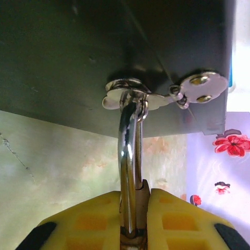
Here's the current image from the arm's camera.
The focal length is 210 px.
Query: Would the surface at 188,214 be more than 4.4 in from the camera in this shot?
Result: no
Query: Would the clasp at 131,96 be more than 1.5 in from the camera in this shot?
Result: yes
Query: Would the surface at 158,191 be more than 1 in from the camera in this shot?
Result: yes
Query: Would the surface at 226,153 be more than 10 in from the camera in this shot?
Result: yes
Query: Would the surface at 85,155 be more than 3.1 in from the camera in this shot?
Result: yes
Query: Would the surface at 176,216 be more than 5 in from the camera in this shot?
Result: no
